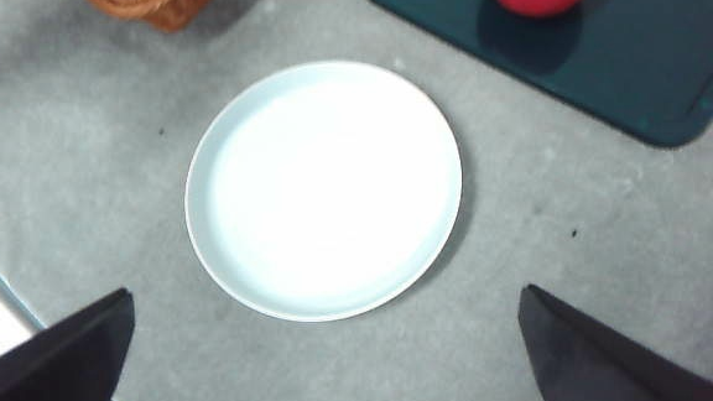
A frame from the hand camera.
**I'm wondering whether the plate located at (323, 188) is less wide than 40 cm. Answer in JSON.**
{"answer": true}

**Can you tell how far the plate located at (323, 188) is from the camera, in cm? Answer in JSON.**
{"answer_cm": 38.4}

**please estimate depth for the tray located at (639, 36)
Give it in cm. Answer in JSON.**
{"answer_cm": 38.9}

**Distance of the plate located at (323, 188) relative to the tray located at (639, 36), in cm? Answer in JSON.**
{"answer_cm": 24.3}

